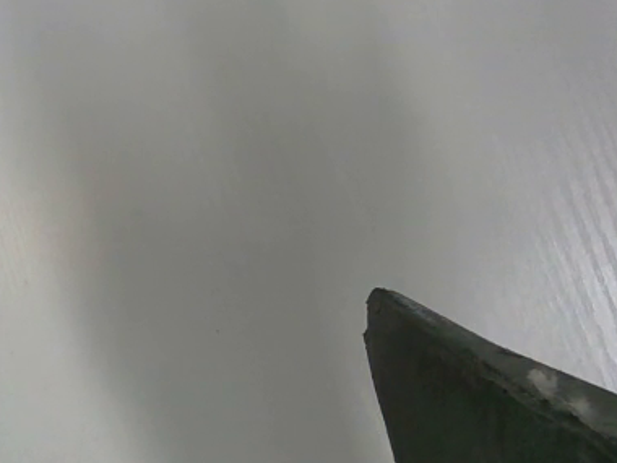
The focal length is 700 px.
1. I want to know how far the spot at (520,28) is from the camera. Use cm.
24.6
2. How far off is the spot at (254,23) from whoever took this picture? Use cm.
26.5
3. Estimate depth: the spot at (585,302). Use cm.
24.5
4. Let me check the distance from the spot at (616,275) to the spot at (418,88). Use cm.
8.6
